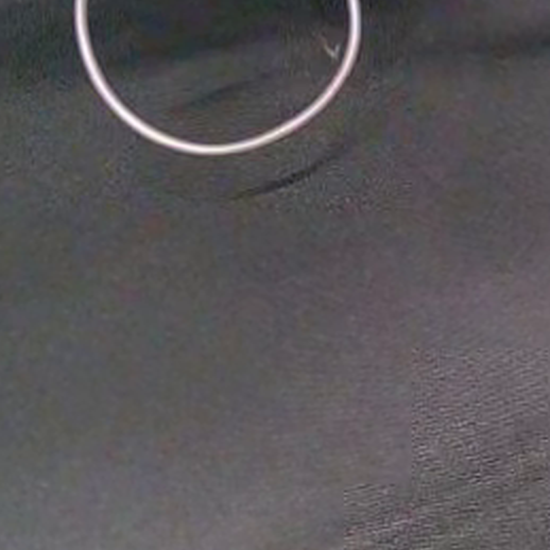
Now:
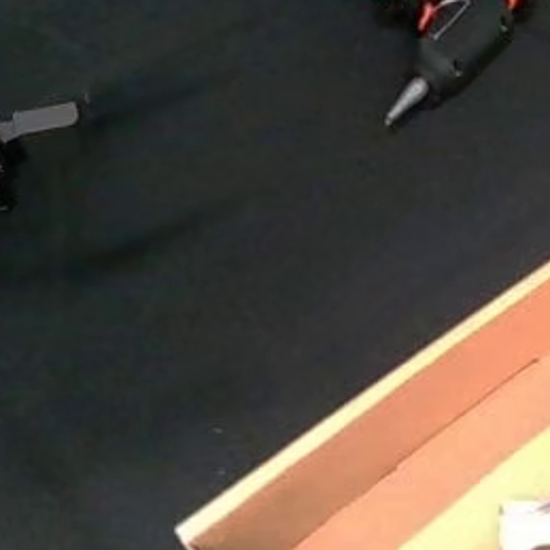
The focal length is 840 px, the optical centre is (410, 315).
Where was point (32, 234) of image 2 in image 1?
[444, 8]
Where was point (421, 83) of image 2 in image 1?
out of view
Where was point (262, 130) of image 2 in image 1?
out of view
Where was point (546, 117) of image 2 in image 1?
out of view
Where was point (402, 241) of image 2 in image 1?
out of view
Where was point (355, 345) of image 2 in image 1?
out of view
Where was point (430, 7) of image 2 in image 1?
out of view
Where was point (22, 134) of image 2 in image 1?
out of view
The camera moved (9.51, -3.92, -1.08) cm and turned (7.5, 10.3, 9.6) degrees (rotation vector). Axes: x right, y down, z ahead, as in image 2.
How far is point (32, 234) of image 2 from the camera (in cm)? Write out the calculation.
Same point in image 1: (444, 8)
Lens distortion: small
Corrected for the turn = (444, 8) rotated by (-7.5, -10.3, -9.6) degrees = (253, 135)
Shift in x = 253 - 32 = 221 px
Pixels from centre = 253 - 410 = -157 px
Depth = (focal length * move right - pixels from centre * move ahead) / shift = (840 * 9.51 - (-157) * (-1.08)) / 221 = (7988.4 - 169.56) / 221 = 7818.84 / 221 = 35.4 cm
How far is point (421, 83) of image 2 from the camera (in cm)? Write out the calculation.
Same point in image 1: out of view, so can't triangulate
Estimated depth ≈ 37.7 cm
